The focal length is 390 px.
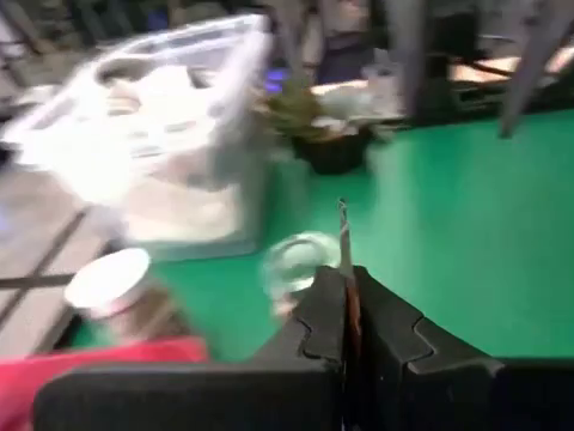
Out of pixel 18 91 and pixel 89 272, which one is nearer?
pixel 89 272

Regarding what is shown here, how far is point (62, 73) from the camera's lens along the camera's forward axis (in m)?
3.76

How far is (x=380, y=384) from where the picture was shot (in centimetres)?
6.9

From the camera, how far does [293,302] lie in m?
0.22

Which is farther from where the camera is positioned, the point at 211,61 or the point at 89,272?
the point at 211,61

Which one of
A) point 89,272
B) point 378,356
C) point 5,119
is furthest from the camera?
point 5,119

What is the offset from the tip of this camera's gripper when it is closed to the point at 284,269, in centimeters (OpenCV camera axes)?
(-1.7, 1.1, 11.4)

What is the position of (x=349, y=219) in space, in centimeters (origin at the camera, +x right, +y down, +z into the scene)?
(6.6, 0.4, 40.1)

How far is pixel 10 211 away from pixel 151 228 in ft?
8.13

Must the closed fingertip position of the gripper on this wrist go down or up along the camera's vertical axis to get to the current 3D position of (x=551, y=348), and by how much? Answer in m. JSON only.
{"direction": "down", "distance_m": 0.071}

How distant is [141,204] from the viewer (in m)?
0.36

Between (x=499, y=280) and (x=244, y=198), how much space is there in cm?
23.1

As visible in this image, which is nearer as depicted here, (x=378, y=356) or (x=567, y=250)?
(x=378, y=356)

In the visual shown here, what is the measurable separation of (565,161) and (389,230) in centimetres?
20.4

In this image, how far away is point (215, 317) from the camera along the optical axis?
348 millimetres

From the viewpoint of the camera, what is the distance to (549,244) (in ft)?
1.04

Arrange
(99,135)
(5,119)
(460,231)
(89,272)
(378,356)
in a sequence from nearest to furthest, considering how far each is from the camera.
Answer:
(378,356) < (89,272) < (99,135) < (460,231) < (5,119)

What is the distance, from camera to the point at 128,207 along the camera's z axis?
14.21 inches

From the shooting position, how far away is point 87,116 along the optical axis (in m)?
0.33

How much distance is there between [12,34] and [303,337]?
467.5 centimetres

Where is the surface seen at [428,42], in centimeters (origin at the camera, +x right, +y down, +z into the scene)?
(6.5, -7.9, 17.5)

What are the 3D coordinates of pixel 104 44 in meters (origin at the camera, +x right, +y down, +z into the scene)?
(-1.866, -1.748, 4.045)

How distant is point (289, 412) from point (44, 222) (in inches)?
98.44

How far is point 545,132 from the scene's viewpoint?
431mm

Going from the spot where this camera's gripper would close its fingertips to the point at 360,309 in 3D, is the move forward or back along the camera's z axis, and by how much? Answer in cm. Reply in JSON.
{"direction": "back", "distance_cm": 2.8}

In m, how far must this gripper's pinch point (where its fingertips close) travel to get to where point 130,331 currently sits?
0.19

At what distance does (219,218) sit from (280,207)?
0.330 feet
